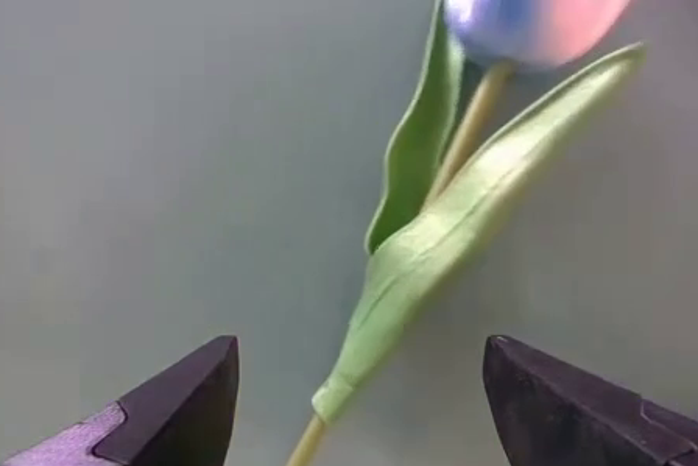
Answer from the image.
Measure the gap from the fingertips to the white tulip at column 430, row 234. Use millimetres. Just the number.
31
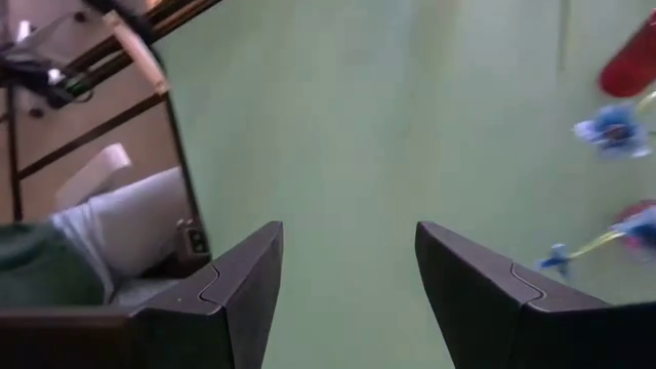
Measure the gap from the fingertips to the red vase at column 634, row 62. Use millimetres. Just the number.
423
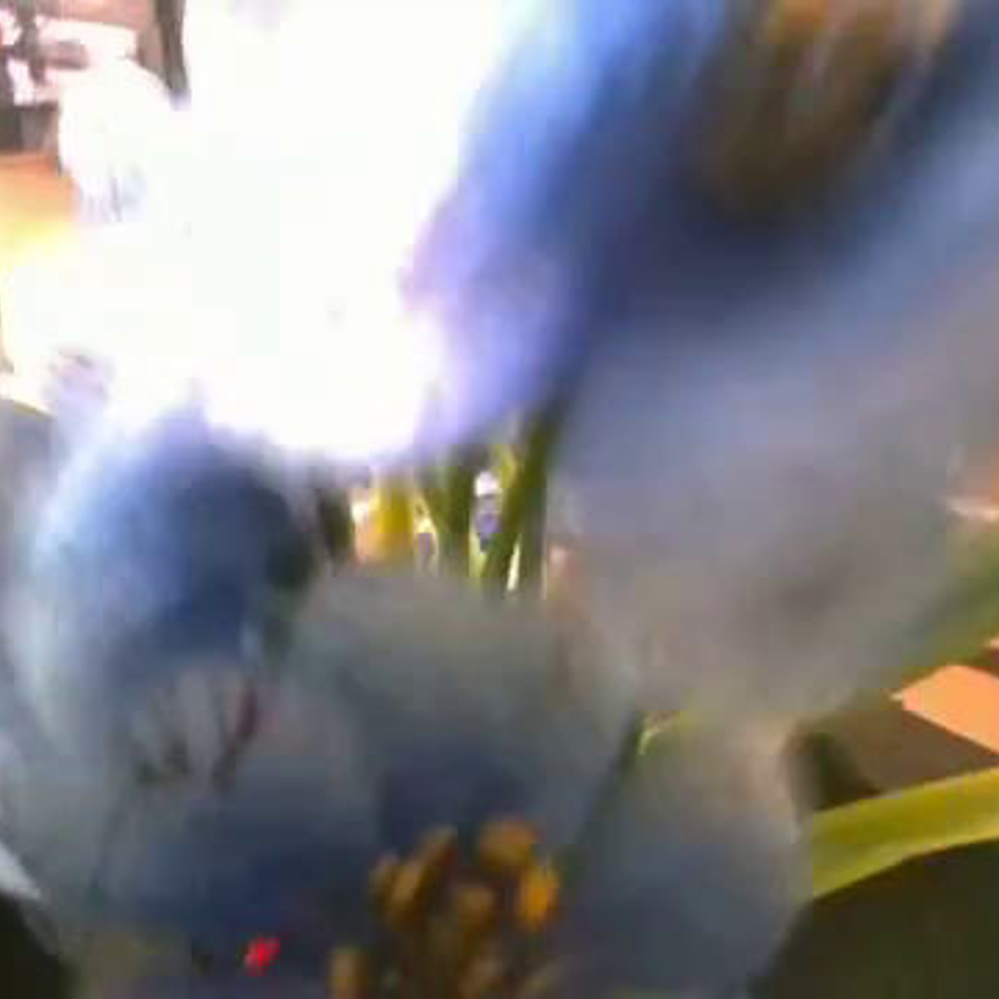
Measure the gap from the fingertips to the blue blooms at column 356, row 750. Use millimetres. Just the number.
48
